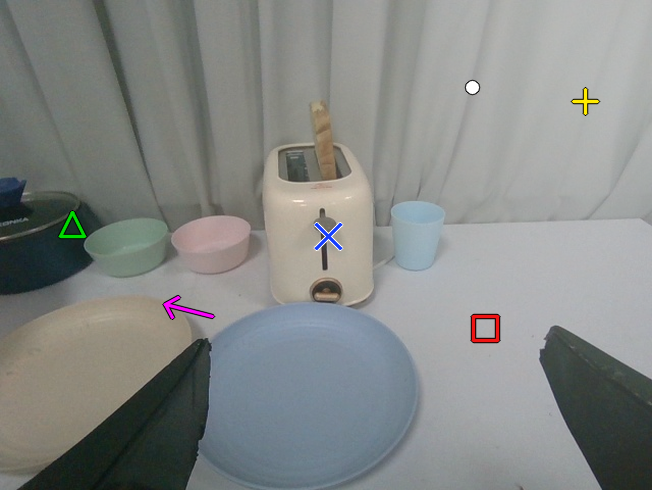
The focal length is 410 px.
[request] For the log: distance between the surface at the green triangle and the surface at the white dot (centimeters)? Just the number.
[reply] 62.0
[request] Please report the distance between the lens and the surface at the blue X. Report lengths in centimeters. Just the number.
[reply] 45.9
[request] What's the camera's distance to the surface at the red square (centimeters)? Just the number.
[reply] 49.3
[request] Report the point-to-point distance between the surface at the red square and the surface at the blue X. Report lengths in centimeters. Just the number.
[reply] 22.4
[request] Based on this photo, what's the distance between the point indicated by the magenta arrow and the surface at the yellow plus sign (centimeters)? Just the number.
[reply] 65.3
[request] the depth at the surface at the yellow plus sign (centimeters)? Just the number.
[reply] 59.7
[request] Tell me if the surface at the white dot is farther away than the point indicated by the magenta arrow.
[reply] yes
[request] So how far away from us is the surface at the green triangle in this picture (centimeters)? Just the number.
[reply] 59.6
